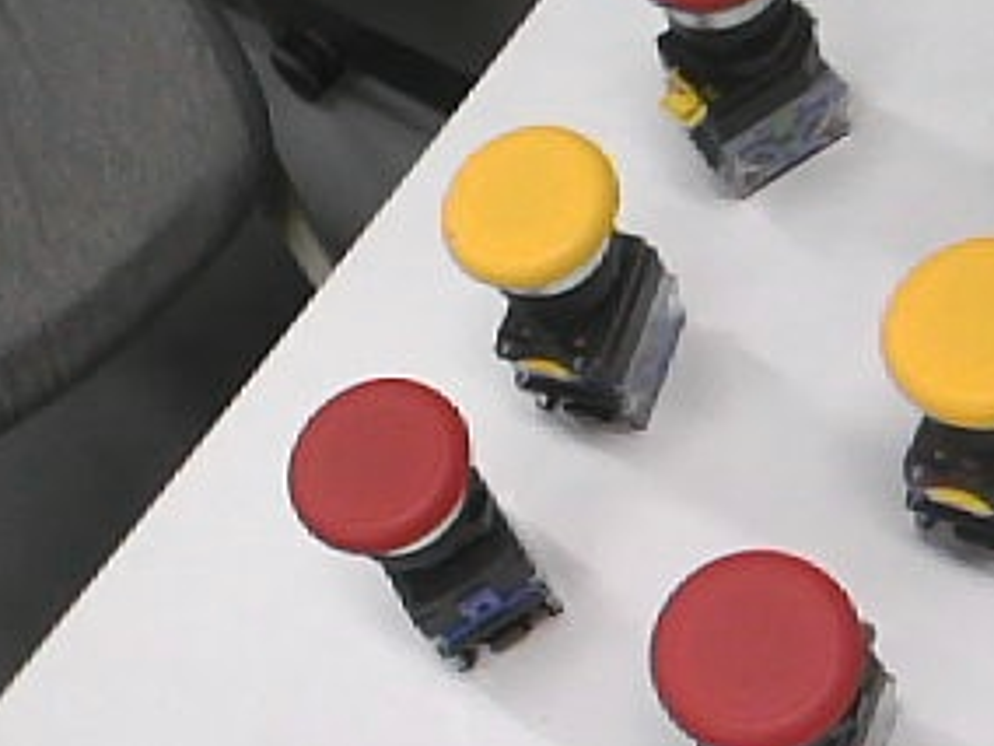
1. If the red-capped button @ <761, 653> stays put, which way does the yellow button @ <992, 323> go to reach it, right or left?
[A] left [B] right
[A] left
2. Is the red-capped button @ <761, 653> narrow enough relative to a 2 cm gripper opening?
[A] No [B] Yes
[A] No
